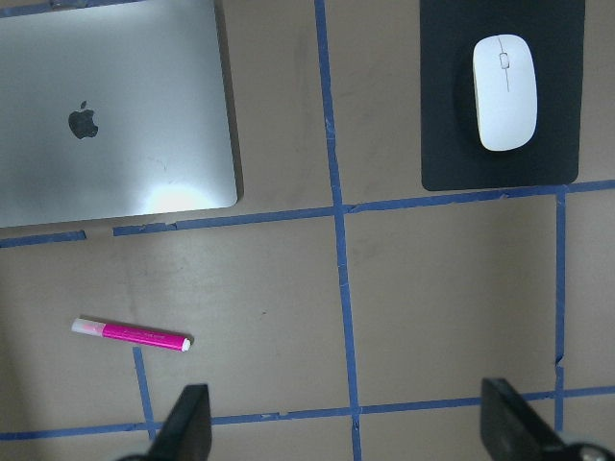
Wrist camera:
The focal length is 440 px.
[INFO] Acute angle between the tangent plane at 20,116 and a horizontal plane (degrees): 1°
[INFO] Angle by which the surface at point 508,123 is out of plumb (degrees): 82°
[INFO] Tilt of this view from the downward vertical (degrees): 11°
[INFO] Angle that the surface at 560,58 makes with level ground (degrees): 1°
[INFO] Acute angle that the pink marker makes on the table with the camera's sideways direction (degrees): 10°
